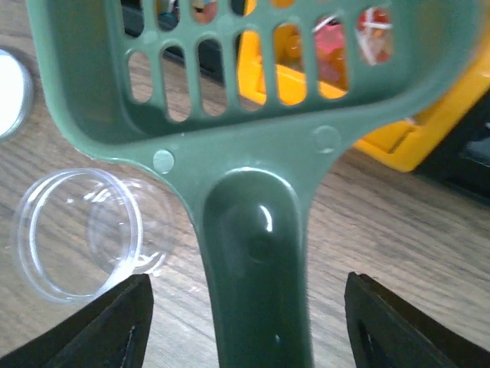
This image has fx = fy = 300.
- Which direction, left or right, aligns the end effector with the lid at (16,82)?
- left
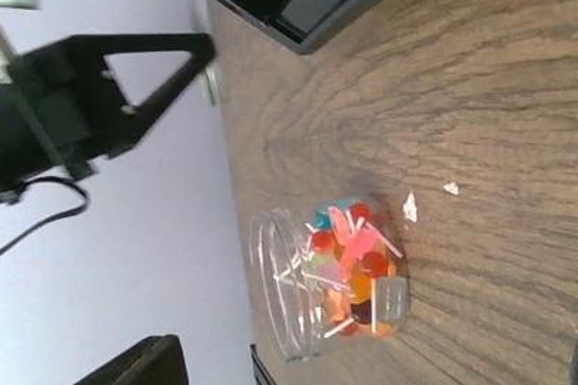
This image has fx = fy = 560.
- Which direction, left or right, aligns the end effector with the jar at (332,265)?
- left
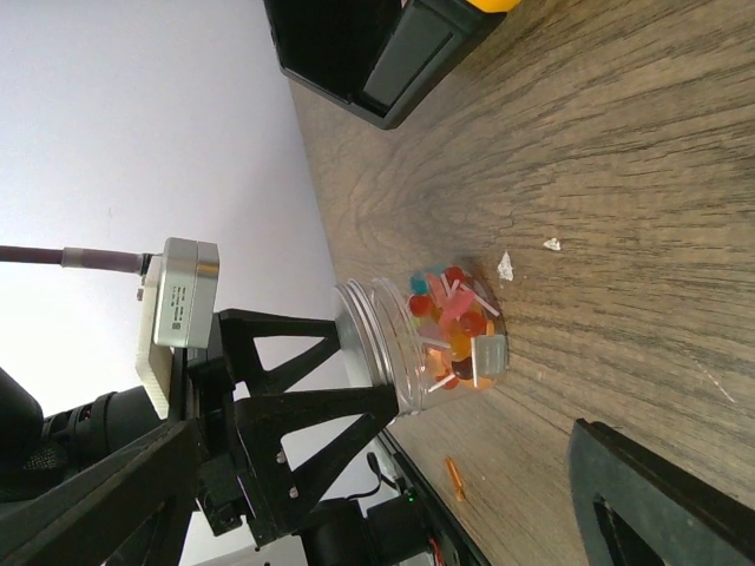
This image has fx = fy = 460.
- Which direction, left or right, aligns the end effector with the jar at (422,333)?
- right
